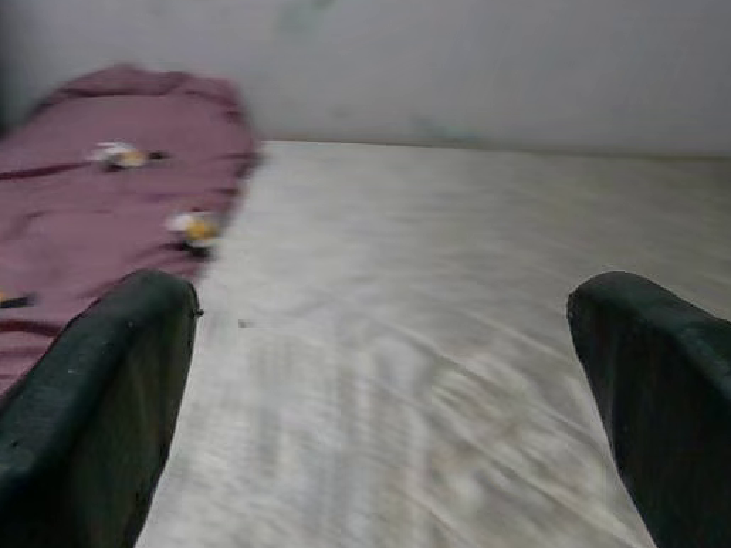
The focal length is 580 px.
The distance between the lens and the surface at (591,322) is 3.9 inches.
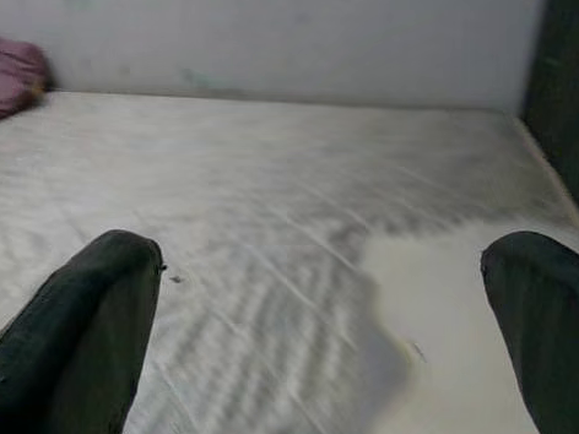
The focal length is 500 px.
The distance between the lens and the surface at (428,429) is 11.4 inches.
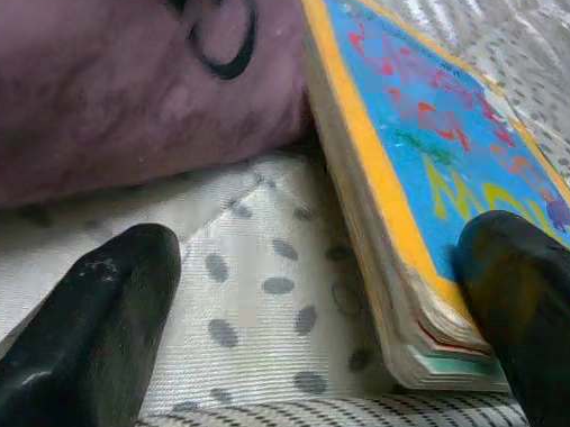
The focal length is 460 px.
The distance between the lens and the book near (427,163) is 5.4 inches.
